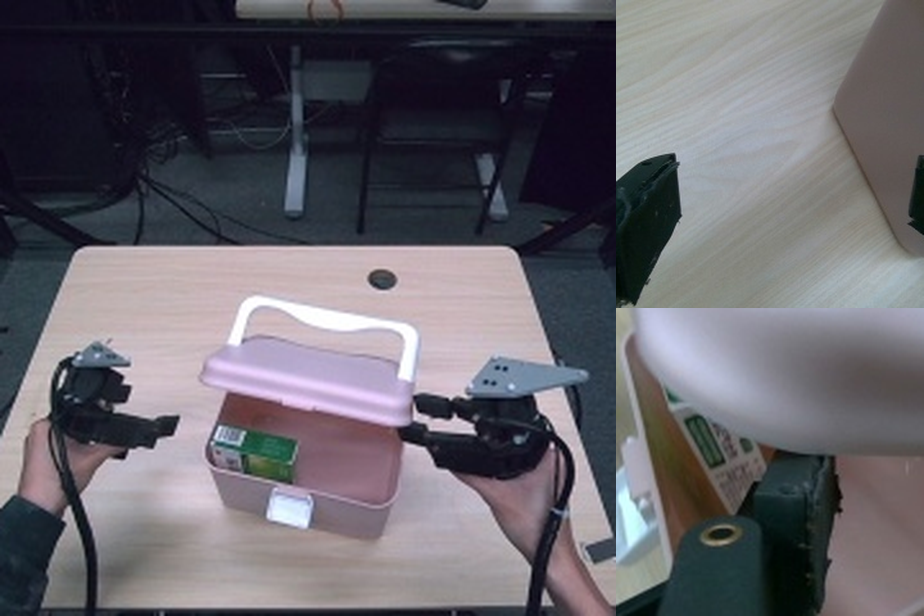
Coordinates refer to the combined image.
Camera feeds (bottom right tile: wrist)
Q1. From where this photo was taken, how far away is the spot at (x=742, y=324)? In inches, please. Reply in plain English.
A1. About 3.3 in.

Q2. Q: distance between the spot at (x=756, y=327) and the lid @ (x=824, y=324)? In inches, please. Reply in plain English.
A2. Estimated: 0.4 in.

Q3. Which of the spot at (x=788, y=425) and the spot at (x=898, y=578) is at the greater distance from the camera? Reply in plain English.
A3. the spot at (x=898, y=578)

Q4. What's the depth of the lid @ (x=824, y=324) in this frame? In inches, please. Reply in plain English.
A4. Depth: 3.2 in.

